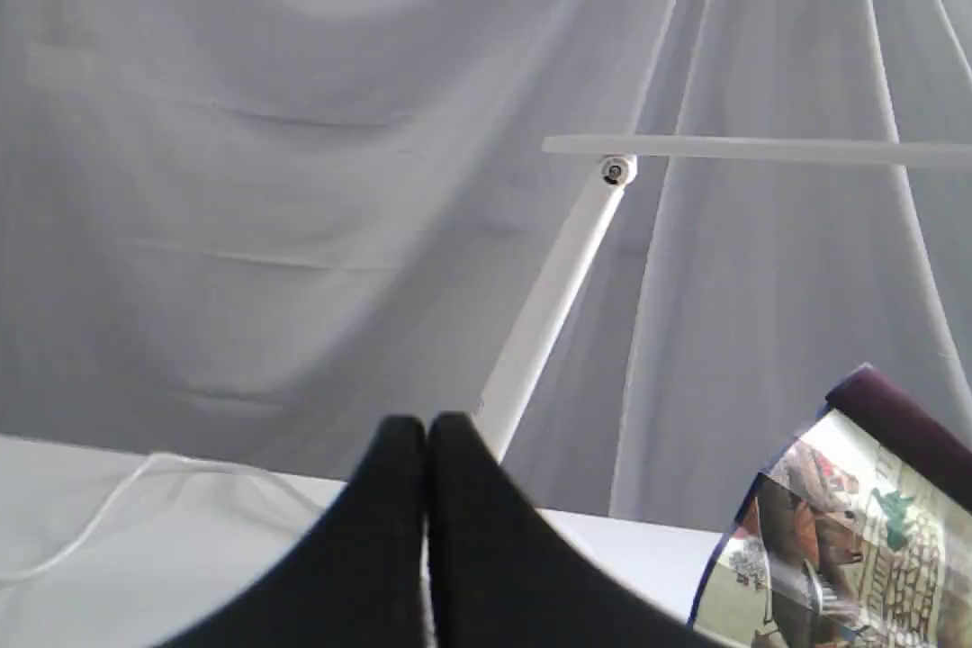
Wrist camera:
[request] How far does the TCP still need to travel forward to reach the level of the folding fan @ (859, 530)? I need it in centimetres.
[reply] 23.4 centimetres
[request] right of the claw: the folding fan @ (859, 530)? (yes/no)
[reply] Yes
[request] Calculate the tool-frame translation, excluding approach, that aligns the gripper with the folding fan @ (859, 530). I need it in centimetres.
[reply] Right by 22.1 centimetres, then down by 18.9 centimetres
